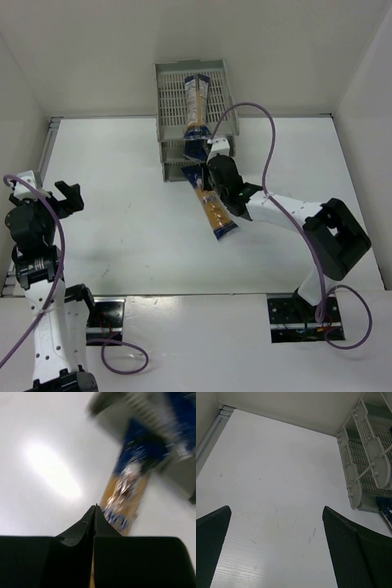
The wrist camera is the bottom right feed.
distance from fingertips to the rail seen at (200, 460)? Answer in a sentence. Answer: The Euclidean distance from the gripper fingertips to the rail seen at (200, 460) is 0.371 metres.
